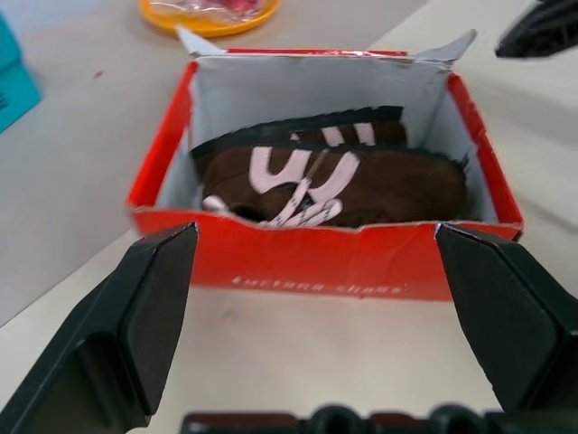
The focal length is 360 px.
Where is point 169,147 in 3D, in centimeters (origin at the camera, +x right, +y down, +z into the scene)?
(-7.2, -4.3, 21.7)

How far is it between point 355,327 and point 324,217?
7.4 centimetres

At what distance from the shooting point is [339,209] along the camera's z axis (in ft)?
0.630

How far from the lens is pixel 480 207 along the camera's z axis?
0.676 feet

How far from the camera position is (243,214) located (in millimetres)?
196

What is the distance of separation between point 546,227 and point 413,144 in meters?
0.117

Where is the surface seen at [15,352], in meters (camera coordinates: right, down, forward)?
(-0.161, 0.079, 0.208)

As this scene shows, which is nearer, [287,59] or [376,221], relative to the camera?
[376,221]

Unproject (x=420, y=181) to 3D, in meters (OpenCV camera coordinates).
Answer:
(0.073, -0.021, 0.197)

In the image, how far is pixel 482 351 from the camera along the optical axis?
79 mm

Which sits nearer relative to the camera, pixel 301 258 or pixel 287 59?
pixel 301 258

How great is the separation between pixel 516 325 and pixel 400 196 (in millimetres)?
132

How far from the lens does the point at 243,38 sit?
0.443m

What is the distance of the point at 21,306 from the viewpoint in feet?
0.741

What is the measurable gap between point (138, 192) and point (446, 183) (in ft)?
0.541

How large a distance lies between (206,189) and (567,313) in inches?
6.90

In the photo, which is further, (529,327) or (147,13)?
(147,13)

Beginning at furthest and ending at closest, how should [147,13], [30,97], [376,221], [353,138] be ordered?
[147,13] → [30,97] → [353,138] → [376,221]

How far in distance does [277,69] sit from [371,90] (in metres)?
0.070

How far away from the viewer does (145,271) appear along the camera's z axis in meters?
0.069

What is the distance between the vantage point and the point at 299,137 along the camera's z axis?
235 millimetres

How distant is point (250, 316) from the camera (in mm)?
220

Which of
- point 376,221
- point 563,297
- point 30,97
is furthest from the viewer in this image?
point 30,97
